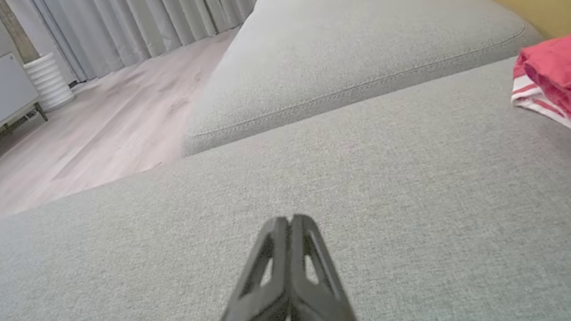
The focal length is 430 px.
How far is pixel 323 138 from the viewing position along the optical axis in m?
0.372

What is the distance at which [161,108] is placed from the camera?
2175 millimetres

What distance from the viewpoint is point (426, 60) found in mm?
585

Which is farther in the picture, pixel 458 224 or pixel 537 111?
pixel 537 111

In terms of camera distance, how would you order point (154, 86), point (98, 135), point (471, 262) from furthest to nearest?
point (154, 86) > point (98, 135) > point (471, 262)

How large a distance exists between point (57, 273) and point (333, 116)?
27.5cm

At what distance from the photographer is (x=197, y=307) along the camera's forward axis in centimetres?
23.4

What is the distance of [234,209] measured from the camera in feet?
1.014

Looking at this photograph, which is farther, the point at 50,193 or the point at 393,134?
the point at 50,193

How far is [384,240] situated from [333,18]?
0.667 m

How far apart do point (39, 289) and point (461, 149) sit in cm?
31.0

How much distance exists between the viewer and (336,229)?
0.251 m

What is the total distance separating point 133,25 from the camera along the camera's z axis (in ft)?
11.916

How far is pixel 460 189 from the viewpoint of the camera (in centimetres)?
24.9

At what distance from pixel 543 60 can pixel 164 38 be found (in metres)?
3.721

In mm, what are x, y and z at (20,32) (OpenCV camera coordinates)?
(-1850, -895, 3077)

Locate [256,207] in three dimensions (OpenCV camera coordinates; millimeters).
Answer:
(-20, 33, 301)

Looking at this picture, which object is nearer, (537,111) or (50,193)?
(537,111)

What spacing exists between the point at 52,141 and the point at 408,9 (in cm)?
219.9

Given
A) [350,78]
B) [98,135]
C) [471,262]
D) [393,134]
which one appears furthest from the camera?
[98,135]

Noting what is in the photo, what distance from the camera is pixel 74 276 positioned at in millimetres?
304

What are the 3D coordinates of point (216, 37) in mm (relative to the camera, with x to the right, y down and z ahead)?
(-538, -958, 3484)

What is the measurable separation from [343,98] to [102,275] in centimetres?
40.6
